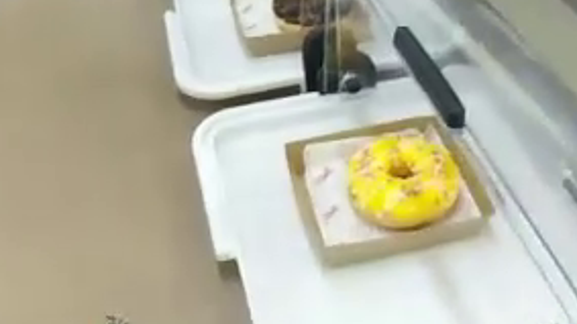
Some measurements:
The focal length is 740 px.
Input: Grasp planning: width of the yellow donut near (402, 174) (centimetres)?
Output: ~9.0 centimetres
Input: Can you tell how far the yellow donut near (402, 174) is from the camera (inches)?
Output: ~24.5 inches
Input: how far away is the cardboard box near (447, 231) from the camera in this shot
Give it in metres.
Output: ~0.573 metres
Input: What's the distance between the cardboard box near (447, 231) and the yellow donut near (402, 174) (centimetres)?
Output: ~7.1 centimetres
